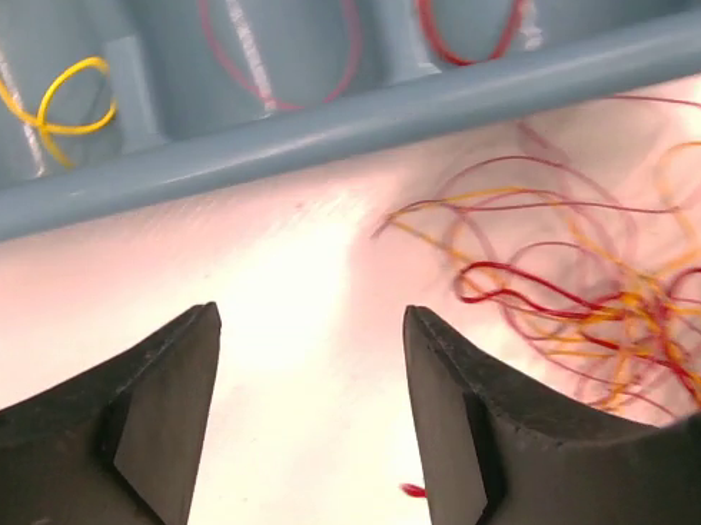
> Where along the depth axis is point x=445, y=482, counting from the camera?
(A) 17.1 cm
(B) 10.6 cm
B
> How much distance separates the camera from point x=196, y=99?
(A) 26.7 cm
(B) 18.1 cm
A
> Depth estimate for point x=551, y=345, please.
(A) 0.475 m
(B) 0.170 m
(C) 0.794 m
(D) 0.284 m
D
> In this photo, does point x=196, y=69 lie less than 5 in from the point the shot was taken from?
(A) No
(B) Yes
A
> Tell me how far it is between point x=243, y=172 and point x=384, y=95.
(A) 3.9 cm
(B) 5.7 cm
B
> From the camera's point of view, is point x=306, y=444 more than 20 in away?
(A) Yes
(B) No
B
